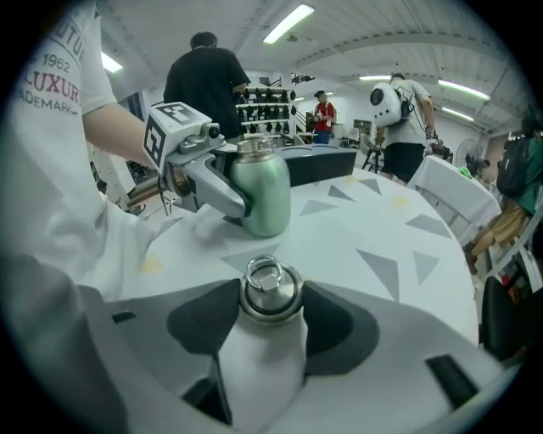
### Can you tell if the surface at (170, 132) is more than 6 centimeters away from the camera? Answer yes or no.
yes

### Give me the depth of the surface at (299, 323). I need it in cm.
approximately 10.4 centimeters

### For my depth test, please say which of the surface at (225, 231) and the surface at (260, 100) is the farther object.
the surface at (260, 100)

